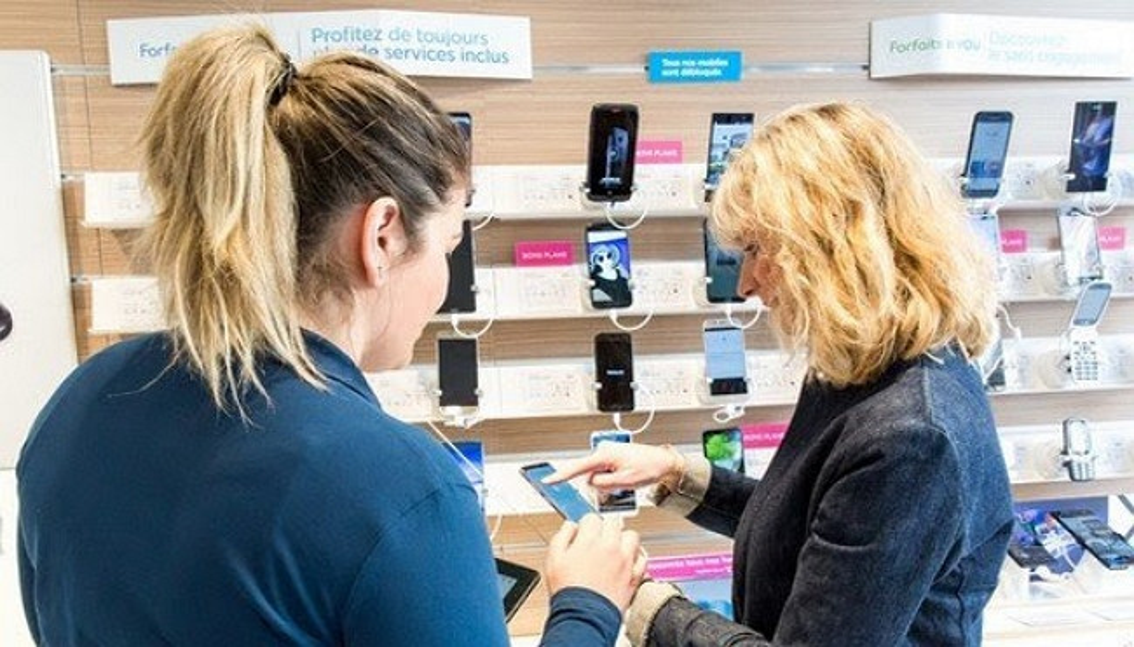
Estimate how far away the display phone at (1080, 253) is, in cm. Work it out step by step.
Opposite edges: (1069, 207), (1078, 288)
Actual size parallel to the image plane: about 18.7 cm
Size in the image = sqrt((1078 - 1069)^2 + (288 - 207)^2) = 81 px
Focal length: about 870 px
Depth = focal length * actual size / size in the image = 870 * 18.7 / 81 = 200.9 cm
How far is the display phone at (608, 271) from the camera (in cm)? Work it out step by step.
Opposite edges: (606, 222), (612, 310)
Actual size parallel to the image plane: about 18.6 cm
Size in the image = sqrt((612 - 606)^2 + (310 - 222)^2) = 88 px
Depth = focal length * actual size / size in the image = 870 * 18.6 / 88 = 183.9 cm
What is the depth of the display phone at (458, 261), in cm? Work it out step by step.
Opposite edges: (465, 220), (465, 314)
Actual size parallel to the image plane: about 19.4 cm
Size in the image = 314 - 220 = 94 px
Depth = focal length * actual size / size in the image = 870 * 19.4 / 94 = 179.6 cm
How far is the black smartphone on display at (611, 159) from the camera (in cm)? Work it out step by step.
Opposite edges: (615, 103), (608, 202)
Actual size parallel to the image plane: about 20.4 cm
Size in the image = sqrt((615 - 608)^2 + (202 - 103)^2) = 99 px
Depth = focal length * actual size / size in the image = 870 * 20.4 / 99 = 179.3 cm
